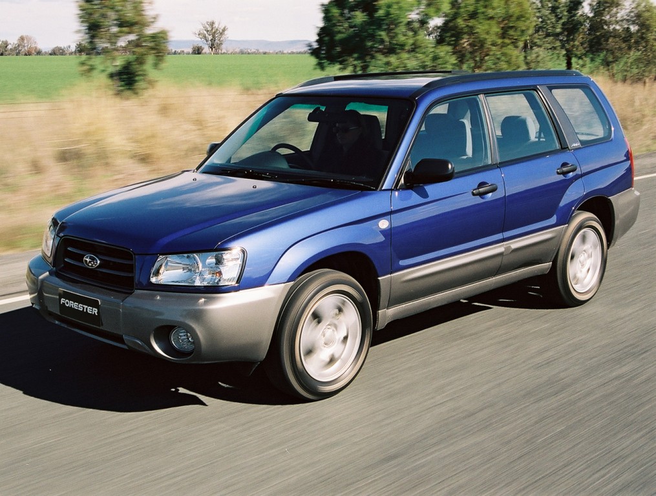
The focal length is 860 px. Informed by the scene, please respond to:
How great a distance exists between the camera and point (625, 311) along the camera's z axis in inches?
257

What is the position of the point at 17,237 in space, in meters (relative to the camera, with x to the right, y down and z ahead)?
(-3.31, -0.11, 9.20)

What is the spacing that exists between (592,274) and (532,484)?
3372 millimetres

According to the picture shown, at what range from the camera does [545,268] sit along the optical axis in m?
6.50

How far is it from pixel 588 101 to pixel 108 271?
4307mm

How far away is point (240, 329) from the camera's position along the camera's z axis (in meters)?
4.43

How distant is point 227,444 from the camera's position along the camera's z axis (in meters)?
4.26

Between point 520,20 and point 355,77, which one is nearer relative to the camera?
point 355,77

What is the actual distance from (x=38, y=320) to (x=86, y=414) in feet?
6.32

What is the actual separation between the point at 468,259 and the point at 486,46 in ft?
51.3

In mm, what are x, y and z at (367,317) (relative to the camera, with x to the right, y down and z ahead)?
(232, 409, 5074)

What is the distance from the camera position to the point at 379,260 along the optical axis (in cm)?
509

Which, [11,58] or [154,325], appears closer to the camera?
[154,325]

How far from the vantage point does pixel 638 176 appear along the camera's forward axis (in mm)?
13500

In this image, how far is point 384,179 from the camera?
5223 mm

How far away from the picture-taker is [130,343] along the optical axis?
454 centimetres

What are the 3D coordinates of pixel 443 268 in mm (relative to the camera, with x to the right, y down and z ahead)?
(742, 135, 5527)

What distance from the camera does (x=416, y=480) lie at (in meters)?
3.86

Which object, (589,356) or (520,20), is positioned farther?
(520,20)

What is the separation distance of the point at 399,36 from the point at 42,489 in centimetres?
1499

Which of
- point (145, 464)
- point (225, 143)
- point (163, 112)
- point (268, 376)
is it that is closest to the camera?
point (145, 464)

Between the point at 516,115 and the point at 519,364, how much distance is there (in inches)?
76.4

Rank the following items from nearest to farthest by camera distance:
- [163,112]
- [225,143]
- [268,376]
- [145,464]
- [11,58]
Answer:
[145,464]
[268,376]
[225,143]
[163,112]
[11,58]
